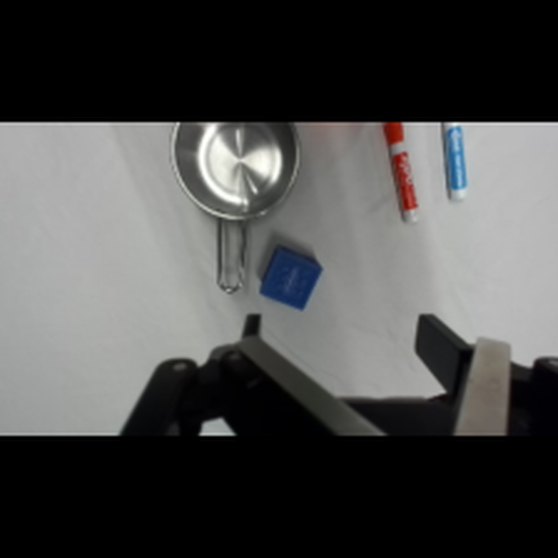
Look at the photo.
<question>At what distance from the camera does the blue marker at x=454, y=160 appear? Give it in mm.</question>
<answer>355 mm</answer>
<question>What is the distance between the camera and the metal bowl at x=235, y=165? Give it in mm.</question>
<answer>360 mm</answer>
<question>270 mm — is the blue cube at x=290, y=275 closer than that to the camera? Yes or no?</question>
<answer>No</answer>
<question>Depth reading at the red marker at x=399, y=168? Give it in mm.</question>
<answer>355 mm</answer>
<question>what depth is the spot at pixel x=135, y=250 at
Give it in mm.</question>
<answer>383 mm</answer>
